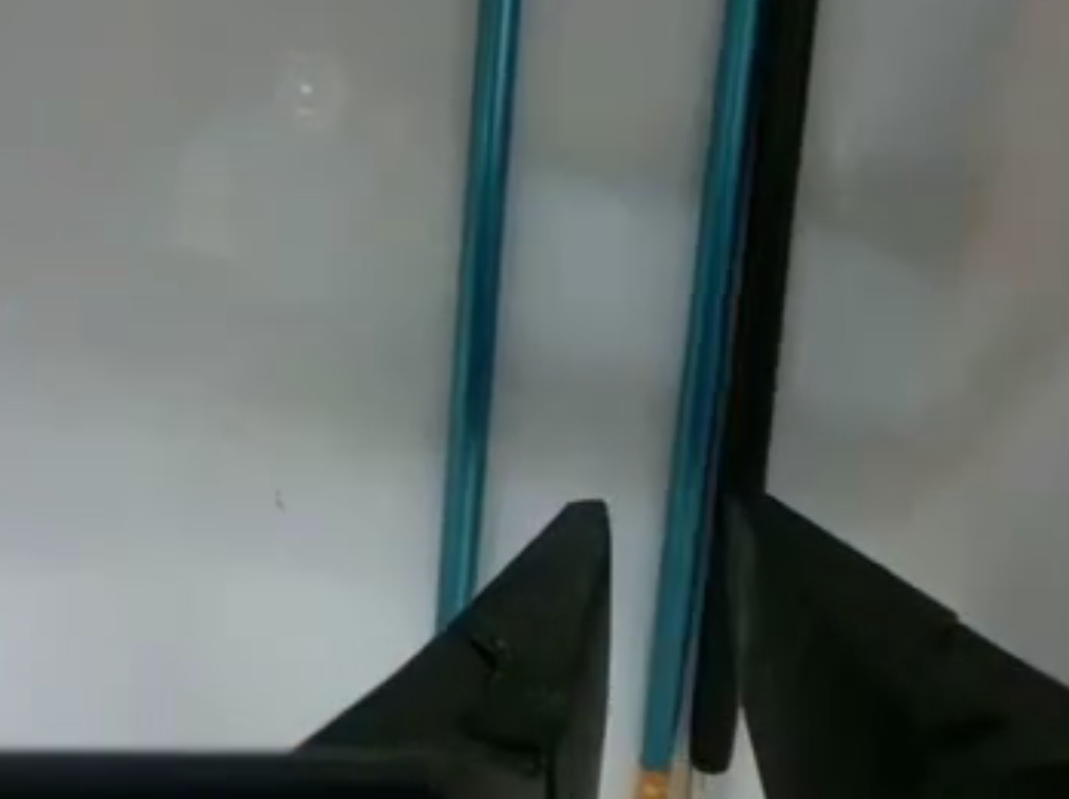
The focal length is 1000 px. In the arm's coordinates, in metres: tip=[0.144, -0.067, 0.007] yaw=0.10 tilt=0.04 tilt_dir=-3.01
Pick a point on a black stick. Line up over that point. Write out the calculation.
Black stick: at (767, 264)
Going straight down, the gripper lands at: (662, 452)
Error right in the picture ≈ 0.013 m
Error up in the picture ≈ 0.025 m
Picture right, in the arm's axes = (cos(yaw), sin(yaw)) = (cos(0.10), sin(0.10)) = (0.995, 0.100)
Picture up, in the arm's axes = (-sin(yaw), cos(yaw)) = (-0.100, 0.995)
Move = error right · picture right + error up · picture up = 0.013 · (0.995, 0.100) + 0.025 · (-0.100, 0.995) = (0.010, 0.026) m
New position = tip + move = (0.144, -0.067) + (0.010, 0.026) = (0.154, -0.041) m
Distance to move = √(0.010² + 0.026²) = 0.028 m
Lined up before the move (within 0.02 m)? 0.028 ≥ 0.02, so no
